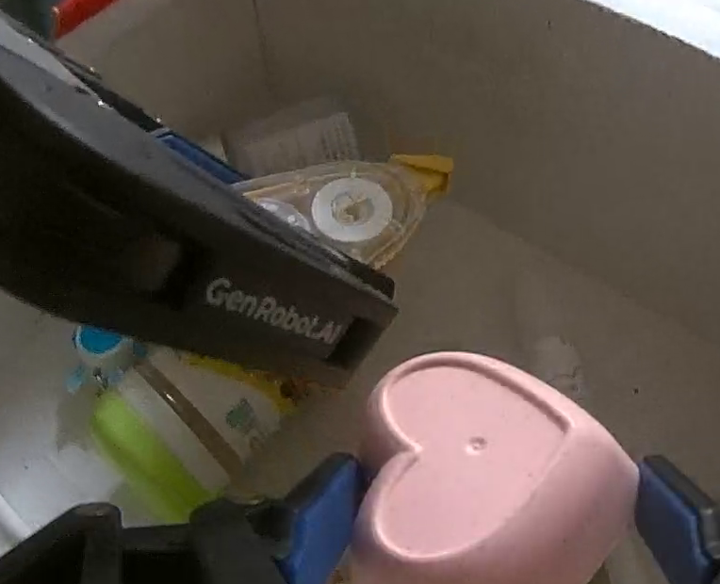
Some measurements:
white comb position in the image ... not found
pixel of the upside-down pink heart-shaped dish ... (489, 511)
